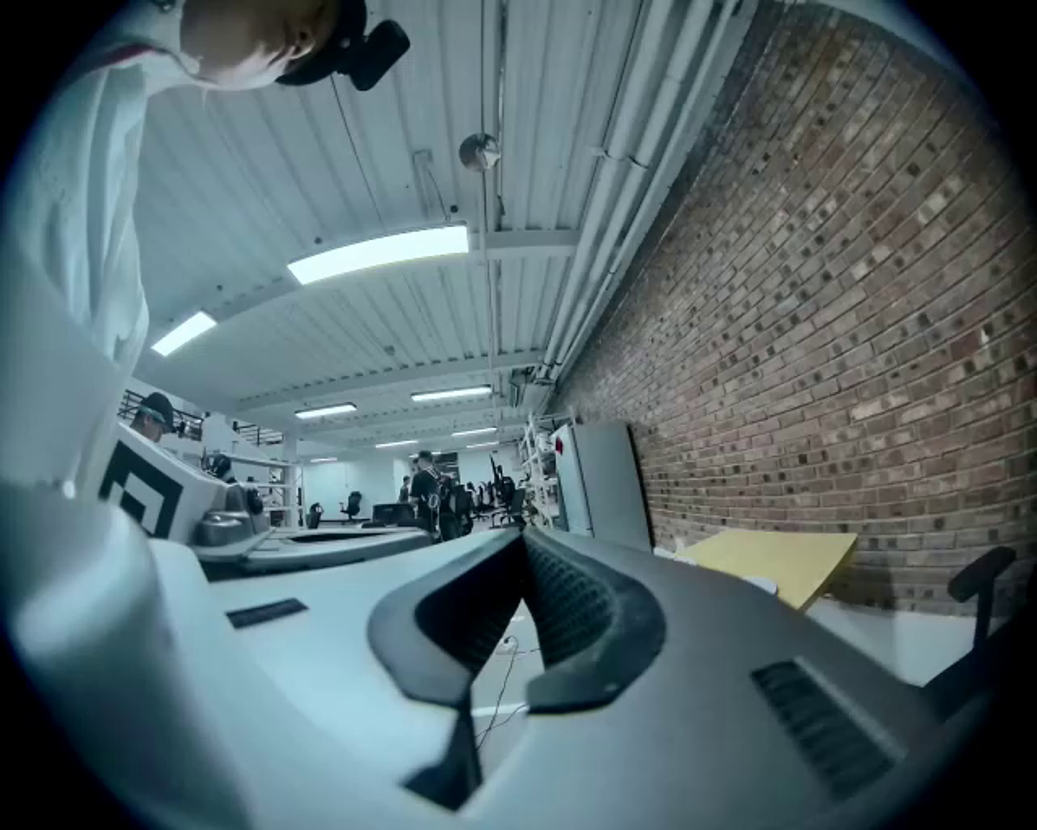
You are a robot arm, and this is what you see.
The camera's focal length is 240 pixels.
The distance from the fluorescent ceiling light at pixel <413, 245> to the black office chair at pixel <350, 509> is 425.3 cm.
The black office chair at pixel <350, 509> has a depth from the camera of 353.3 cm.
